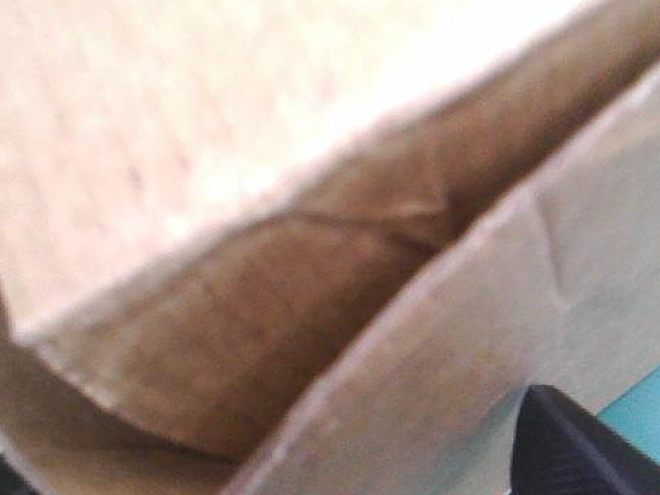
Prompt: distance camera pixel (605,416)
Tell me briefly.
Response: 21.6 cm from the camera.

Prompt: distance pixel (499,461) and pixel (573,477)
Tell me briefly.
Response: approx 7.6 cm

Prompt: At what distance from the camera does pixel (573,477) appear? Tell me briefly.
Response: 9.8 cm from the camera.

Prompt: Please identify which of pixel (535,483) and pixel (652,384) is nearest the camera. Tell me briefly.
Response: It's pixel (535,483).

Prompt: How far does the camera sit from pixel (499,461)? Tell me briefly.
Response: Close to 17.1 cm.

